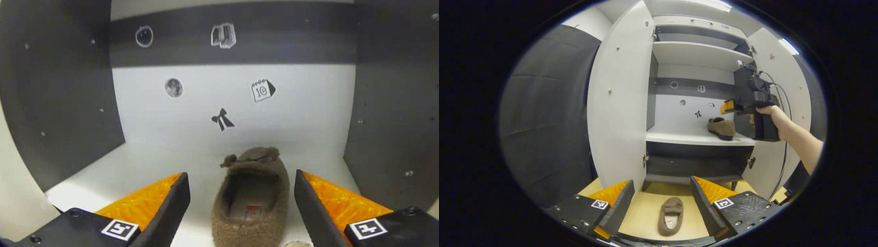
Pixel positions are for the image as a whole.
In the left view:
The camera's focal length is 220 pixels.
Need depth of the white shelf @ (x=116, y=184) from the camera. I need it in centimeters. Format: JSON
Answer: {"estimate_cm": 33.6}
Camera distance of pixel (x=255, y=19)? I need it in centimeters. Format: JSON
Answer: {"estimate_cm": 31.9}
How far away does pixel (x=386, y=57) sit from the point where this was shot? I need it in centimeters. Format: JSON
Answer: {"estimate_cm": 18.3}
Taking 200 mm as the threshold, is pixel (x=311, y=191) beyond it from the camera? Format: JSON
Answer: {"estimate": false}
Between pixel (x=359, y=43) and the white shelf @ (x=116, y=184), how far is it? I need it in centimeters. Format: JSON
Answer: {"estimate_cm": 50.4}
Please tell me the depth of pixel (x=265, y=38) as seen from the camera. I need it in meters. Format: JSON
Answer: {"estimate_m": 0.329}
